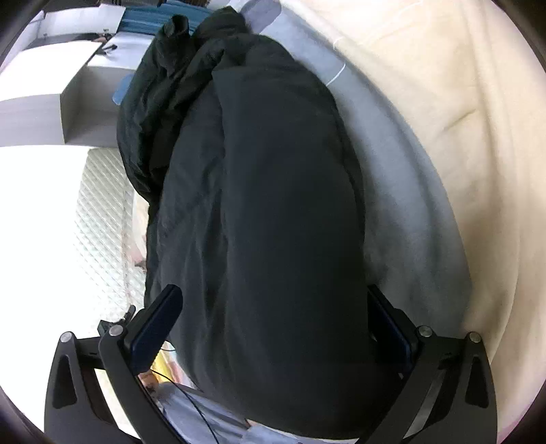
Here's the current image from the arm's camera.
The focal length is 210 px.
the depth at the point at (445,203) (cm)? about 7.0 centimeters
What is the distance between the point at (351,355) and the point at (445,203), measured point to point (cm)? about 7.7 centimeters
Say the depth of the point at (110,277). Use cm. about 87.4 centimeters
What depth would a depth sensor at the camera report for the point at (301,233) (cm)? about 7.8 centimeters
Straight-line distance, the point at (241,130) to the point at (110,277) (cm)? about 119.9 centimeters
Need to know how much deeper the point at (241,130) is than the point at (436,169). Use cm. about 2.7 centimeters
